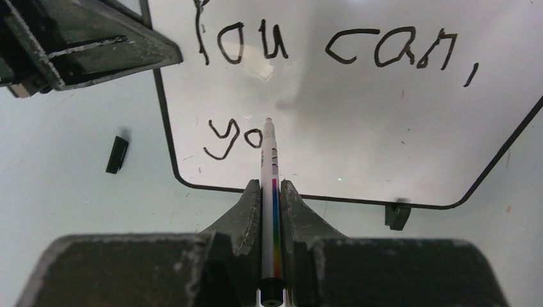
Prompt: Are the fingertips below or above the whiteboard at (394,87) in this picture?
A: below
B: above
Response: A

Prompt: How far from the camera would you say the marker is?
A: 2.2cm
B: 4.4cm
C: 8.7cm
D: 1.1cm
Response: C

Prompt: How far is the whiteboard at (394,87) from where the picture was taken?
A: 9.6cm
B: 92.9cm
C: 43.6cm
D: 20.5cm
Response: D

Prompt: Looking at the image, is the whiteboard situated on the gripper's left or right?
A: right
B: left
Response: A

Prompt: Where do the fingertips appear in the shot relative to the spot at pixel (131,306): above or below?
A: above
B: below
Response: A

